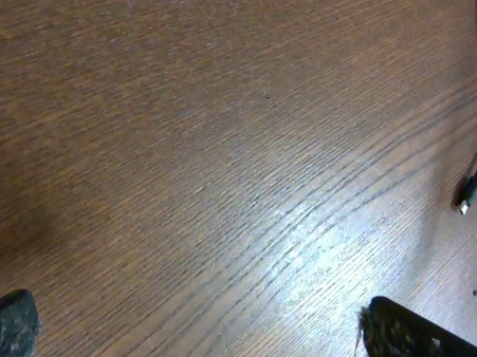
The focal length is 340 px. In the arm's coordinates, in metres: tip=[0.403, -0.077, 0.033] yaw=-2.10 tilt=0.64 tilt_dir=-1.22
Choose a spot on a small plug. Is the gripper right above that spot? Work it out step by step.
Small plug: at (474, 181)
Going straight down, the gripper lands at: (156, 277)
Offset right in the picture: about 0.226 m
Offset up in the picture: about 0.047 m
Picture right, in the arm's axes = (cos(yaw), sin(yaw)) = (cos(-2.10), sin(-2.10)) = (-0.505, -0.863)
Picture up, in the arm's axes = (-sin(yaw), cos(yaw)) = (0.863, -0.505)
Move = offset right * picture right + offset up * picture up = 0.226 * (-0.505, -0.863) + 0.047 * (0.863, -0.505) = (-0.074, -0.219) m
Goal = tip + move = (0.403, -0.077) + (-0.074, -0.219) = (0.329, -0.296) m
Distance to move = sqrt((-0.074)^2 + (-0.219)^2) = 0.231 m
Lined up (within 0.02 m)? 0.231 >= 0.02, so no
